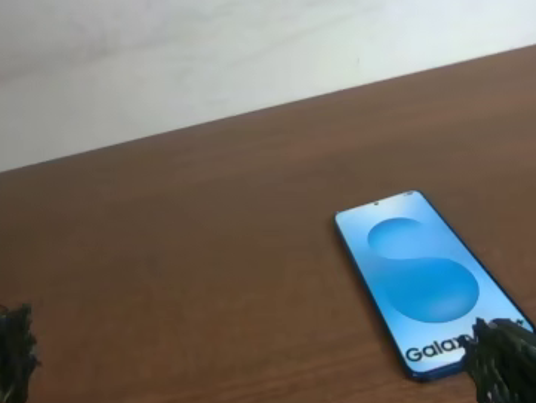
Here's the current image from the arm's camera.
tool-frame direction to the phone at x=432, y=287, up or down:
down
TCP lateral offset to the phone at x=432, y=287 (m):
0.111 right
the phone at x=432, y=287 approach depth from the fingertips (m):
0.175
